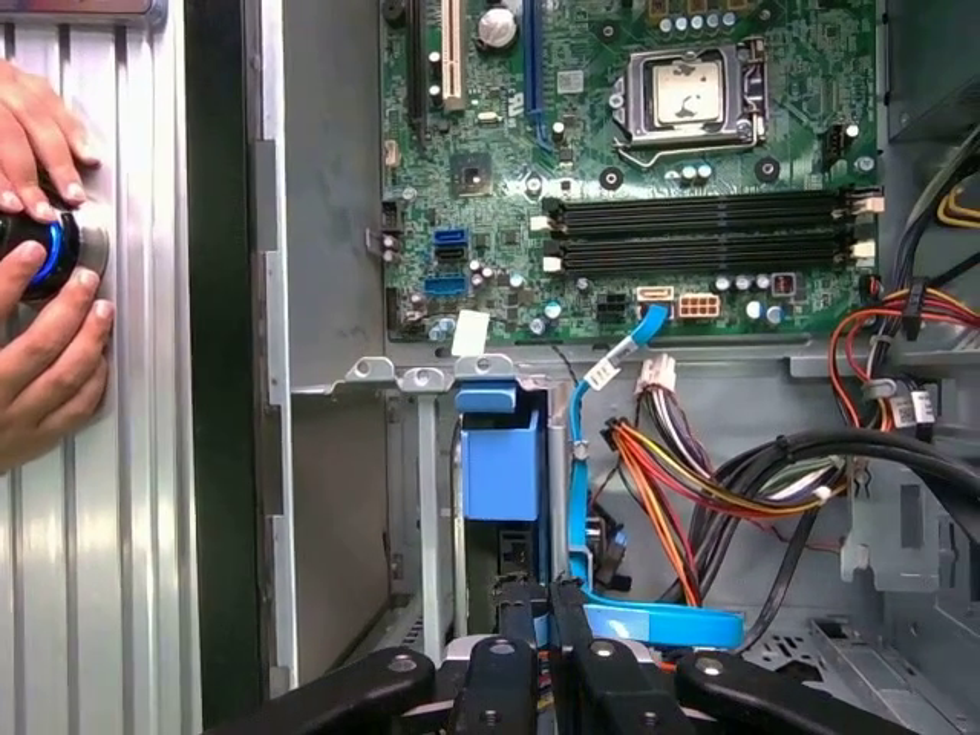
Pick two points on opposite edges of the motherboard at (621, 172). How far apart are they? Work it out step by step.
Real size ~ 24.9 cm
Edges: (385, 172), (876, 172)
Size in the image = 876 - 385 = 491 px
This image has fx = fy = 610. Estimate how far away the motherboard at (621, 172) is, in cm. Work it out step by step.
Depth = focal length * real size / size in the image = 610 * 24.9 / 491 = 30.9 cm
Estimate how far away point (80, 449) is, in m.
0.386
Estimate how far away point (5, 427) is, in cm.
35.5
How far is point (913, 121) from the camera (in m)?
0.280
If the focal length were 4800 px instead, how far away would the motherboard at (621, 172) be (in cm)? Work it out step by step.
Depth = focal length * real size / size in the image = 4800 * 24.9 / 491 = 243.4 cm
